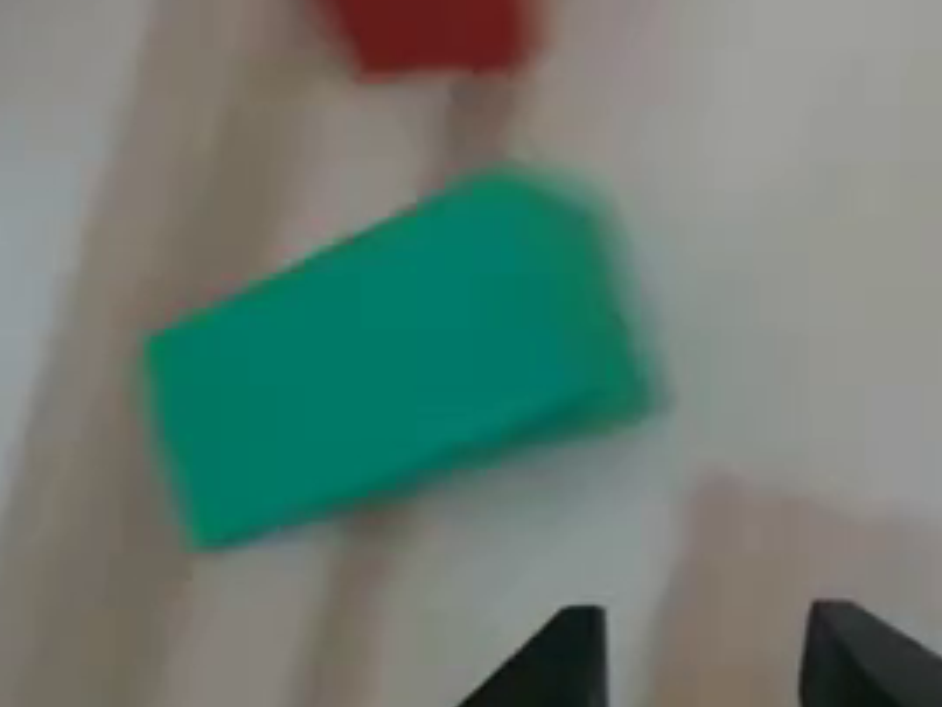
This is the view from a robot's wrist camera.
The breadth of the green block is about 29 mm.
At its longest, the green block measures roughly 61 mm.
